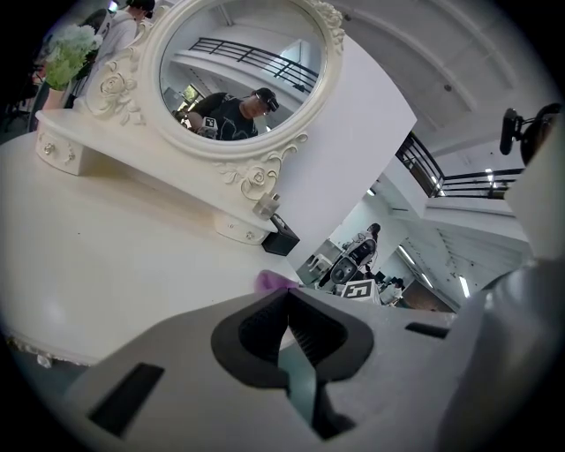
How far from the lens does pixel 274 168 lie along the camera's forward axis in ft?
1.460

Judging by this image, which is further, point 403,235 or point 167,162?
point 403,235

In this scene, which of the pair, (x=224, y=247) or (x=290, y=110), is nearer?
(x=224, y=247)

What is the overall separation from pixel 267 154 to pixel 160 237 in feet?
1.209

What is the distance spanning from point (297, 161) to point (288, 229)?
36.6 cm

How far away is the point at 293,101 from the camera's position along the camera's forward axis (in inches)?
91.36

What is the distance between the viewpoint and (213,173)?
0.357 metres

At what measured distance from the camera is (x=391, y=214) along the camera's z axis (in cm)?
307.2

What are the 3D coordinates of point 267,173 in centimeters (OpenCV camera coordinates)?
(-6.0, -17.5, 44.5)

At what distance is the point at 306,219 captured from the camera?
72.6 centimetres

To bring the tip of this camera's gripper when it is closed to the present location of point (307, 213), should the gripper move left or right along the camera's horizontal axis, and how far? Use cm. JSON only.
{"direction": "right", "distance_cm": 11.9}

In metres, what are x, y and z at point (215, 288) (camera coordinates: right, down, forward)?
(-0.130, 0.123, 0.222)

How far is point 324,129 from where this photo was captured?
0.608 meters

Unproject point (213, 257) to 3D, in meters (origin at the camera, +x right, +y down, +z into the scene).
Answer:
(-0.163, 0.078, 0.279)

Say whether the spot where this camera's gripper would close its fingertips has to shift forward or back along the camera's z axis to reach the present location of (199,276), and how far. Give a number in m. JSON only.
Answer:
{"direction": "forward", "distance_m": 0.104}

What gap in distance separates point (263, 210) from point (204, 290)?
0.282 meters

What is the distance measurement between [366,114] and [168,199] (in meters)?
1.028

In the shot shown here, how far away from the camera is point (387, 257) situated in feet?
10.601

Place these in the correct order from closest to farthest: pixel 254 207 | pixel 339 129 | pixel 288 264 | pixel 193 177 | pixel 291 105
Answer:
pixel 193 177 < pixel 254 207 < pixel 288 264 < pixel 339 129 < pixel 291 105

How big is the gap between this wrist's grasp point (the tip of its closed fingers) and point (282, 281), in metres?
0.209

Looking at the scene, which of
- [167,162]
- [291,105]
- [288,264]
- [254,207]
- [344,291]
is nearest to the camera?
[344,291]

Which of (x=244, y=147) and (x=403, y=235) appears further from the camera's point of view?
(x=403, y=235)

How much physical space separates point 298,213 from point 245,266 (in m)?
0.456

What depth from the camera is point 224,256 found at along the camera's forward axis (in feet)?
1.015

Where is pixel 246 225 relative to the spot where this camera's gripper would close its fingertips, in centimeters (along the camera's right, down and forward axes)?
(-11.8, -4.7, 27.0)

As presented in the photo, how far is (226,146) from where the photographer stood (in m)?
0.321

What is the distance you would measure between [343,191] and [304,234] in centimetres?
32.8
